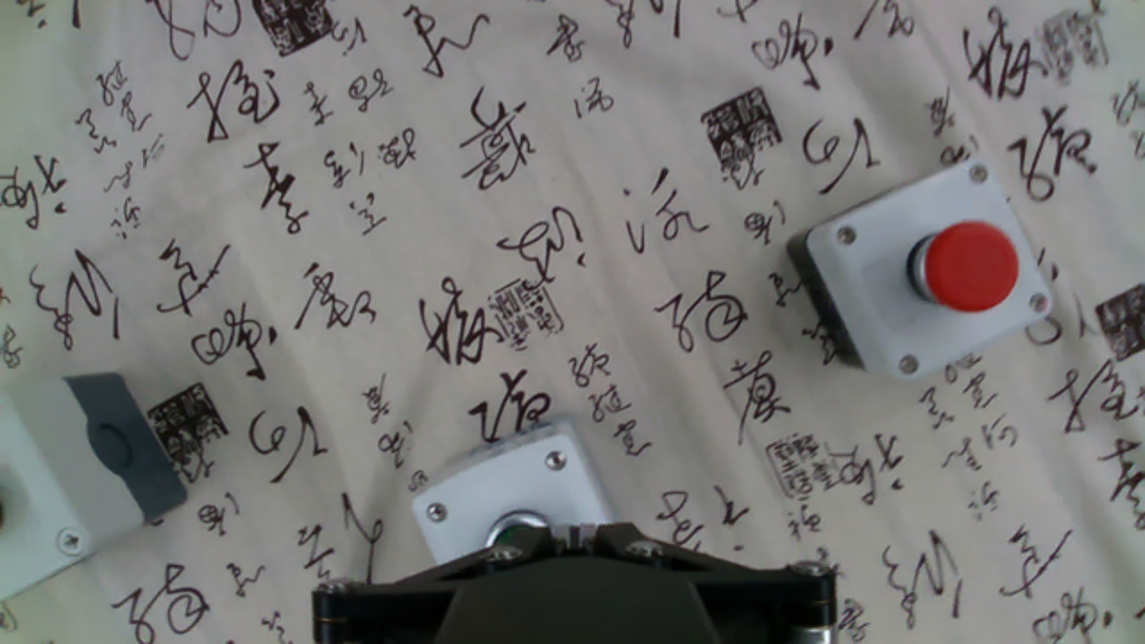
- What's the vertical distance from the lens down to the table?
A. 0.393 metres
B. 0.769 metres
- A
